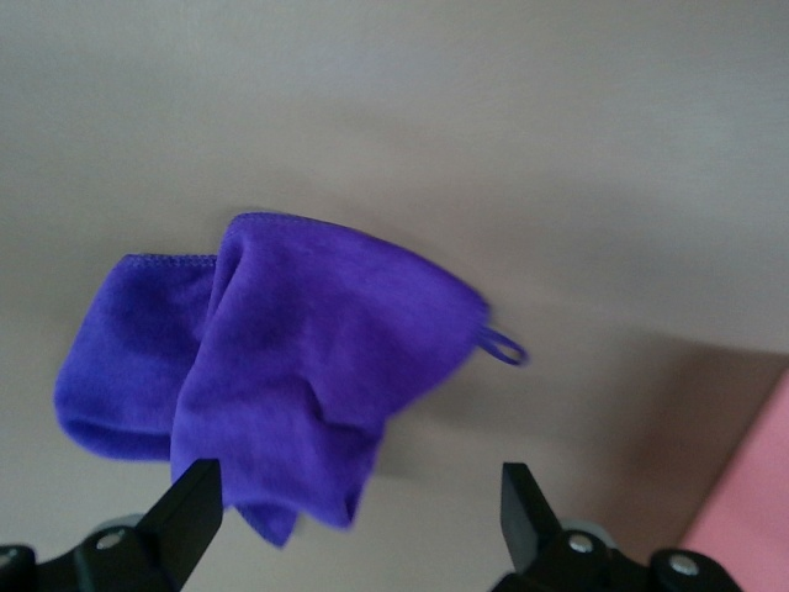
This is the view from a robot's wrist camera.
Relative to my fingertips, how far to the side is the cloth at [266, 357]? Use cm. 5.3 cm left
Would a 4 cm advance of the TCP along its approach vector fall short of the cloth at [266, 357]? Yes
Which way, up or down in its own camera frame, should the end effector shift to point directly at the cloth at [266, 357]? Up
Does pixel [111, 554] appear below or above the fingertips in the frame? Below
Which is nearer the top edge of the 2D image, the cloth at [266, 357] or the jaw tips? The cloth at [266, 357]
